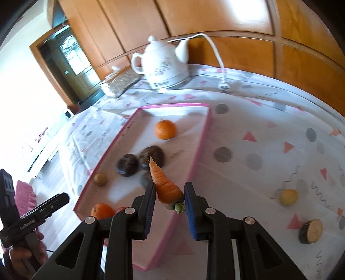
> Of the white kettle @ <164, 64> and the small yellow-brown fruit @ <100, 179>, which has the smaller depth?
the small yellow-brown fruit
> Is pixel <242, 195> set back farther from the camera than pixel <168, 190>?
yes
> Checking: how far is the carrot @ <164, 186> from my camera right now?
~11.4 centimetres
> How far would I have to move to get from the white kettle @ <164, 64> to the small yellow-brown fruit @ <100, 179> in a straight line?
~34.8 centimetres
